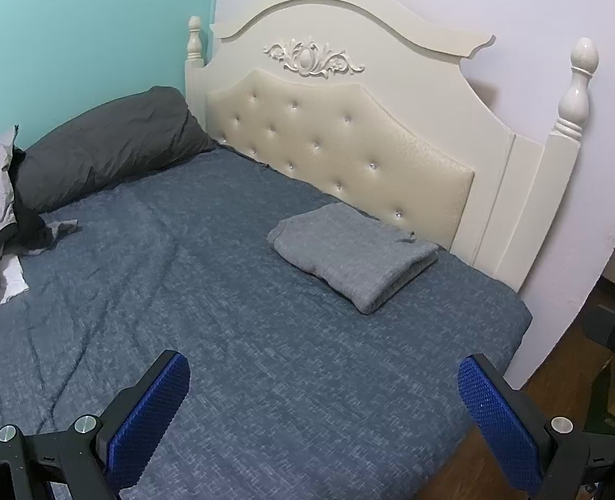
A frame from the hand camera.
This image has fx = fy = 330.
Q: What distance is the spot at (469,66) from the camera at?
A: 599 millimetres
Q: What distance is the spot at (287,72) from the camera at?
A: 861 millimetres
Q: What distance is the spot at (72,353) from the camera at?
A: 455 millimetres
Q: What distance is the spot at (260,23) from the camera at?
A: 850 millimetres
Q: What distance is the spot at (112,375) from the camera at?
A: 449 millimetres
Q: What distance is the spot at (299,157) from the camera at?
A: 953 millimetres
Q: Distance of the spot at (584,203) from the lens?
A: 518 millimetres
